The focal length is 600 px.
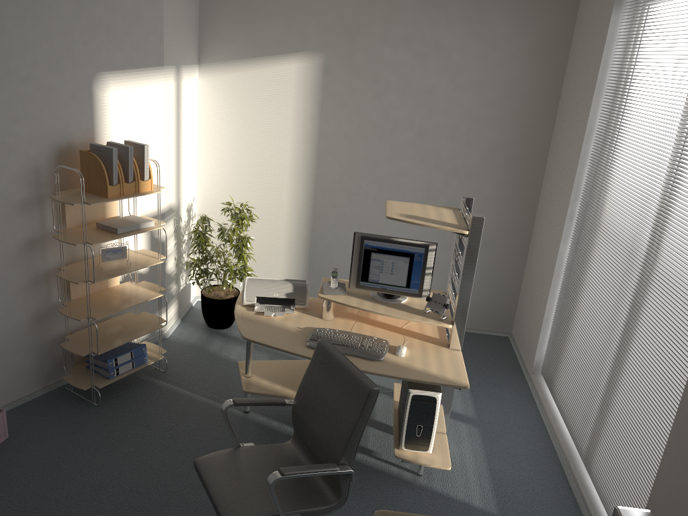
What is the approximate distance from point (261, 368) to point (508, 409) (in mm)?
1833

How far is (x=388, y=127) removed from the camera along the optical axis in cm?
504

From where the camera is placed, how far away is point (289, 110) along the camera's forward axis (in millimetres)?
5050

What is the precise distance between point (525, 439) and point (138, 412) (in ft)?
8.53

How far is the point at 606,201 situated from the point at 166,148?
3114mm

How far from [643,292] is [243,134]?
340cm

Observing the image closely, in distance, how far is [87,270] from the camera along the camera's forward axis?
3661 millimetres

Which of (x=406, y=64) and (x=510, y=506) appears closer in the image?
(x=510, y=506)

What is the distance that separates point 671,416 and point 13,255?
369cm

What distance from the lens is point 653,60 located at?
3.63 metres

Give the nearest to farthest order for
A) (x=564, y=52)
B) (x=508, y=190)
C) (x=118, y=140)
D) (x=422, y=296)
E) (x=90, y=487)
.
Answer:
(x=90, y=487)
(x=422, y=296)
(x=118, y=140)
(x=564, y=52)
(x=508, y=190)

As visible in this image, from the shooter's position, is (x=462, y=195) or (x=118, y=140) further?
(x=118, y=140)

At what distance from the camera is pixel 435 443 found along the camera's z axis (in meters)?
3.68

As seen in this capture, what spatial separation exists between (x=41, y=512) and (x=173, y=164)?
2.60 meters

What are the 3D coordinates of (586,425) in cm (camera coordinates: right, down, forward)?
(152, 105, 372)

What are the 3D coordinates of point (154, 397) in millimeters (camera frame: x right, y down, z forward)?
(-1305, 959, 4098)

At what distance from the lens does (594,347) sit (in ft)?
12.2

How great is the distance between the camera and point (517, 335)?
534cm

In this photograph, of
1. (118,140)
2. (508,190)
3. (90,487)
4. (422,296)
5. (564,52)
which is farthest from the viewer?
(508,190)

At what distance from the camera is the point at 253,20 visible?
191 inches

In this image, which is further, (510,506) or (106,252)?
(106,252)

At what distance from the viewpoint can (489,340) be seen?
214 inches

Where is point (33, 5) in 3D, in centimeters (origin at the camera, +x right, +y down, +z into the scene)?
(-175, -142, 335)
